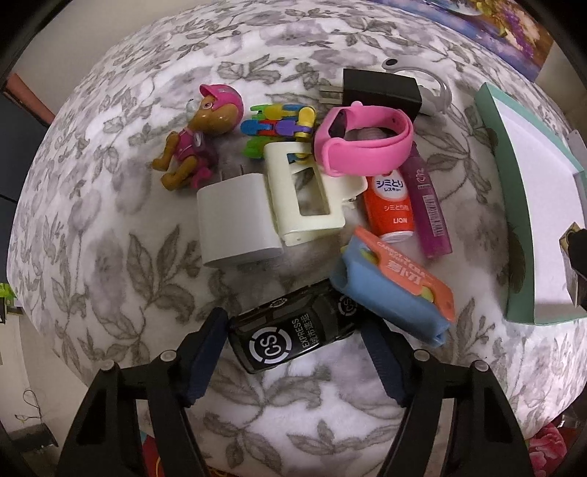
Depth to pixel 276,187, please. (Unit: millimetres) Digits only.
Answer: 105
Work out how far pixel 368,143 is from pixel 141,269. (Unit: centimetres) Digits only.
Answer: 16.0
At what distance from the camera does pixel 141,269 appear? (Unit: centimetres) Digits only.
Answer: 13.4
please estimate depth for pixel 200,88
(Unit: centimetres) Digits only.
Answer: 11.4
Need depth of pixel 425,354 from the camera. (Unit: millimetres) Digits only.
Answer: 70
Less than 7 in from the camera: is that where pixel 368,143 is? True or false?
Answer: true
